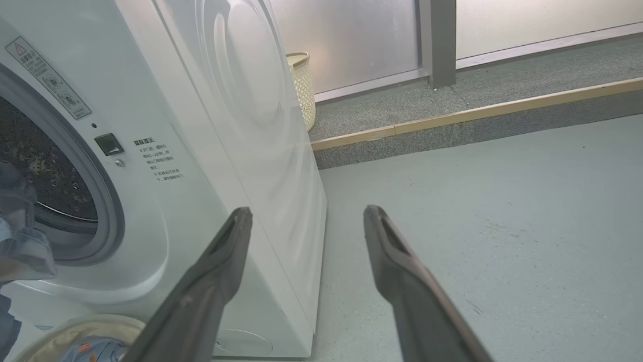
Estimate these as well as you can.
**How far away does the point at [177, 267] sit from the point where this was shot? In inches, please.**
The depth is 15.5 inches.

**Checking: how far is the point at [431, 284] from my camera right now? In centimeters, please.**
7.9 centimeters from the camera.

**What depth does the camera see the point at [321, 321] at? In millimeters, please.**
Somewhere near 627 millimeters.

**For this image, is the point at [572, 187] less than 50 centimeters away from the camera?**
no

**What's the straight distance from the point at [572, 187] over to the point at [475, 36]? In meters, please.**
I'd say 0.697 meters.

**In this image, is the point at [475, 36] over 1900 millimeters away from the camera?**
no

